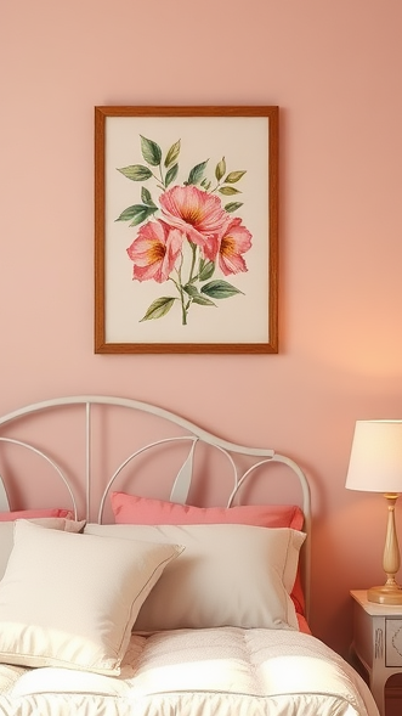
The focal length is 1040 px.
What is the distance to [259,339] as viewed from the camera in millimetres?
3628

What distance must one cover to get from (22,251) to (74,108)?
529mm

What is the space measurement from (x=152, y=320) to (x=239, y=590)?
105 cm

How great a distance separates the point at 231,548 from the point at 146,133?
4.85 feet

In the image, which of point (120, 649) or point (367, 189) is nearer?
point (120, 649)

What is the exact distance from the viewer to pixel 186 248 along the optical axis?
3.63 meters

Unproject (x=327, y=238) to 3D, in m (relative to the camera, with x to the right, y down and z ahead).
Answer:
(0.44, -0.42, 3.67)

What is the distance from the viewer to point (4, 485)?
11.8ft

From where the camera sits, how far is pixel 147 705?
2.30 meters

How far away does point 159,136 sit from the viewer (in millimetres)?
3647

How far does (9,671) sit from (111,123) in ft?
6.34

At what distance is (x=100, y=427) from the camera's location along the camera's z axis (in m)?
3.62

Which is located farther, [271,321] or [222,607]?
[271,321]

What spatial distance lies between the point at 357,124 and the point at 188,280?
81 cm

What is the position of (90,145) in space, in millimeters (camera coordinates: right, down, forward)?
(-386, -741, 3659)

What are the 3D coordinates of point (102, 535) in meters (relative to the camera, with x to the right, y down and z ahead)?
(-0.31, 0.56, 3.26)

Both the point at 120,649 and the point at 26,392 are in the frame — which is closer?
the point at 120,649

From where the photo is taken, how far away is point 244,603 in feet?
9.89

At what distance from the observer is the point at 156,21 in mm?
3668

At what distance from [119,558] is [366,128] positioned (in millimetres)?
1784

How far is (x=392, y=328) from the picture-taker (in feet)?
12.0
